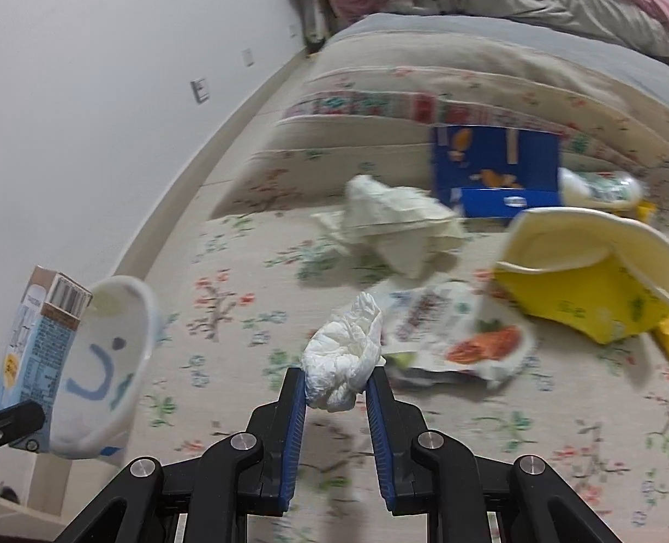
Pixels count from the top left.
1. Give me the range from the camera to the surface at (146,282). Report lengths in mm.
approximately 765 millimetres
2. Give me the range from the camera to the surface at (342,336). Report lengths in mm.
approximately 120 millimetres
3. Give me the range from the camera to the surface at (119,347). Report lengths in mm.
approximately 347 millimetres
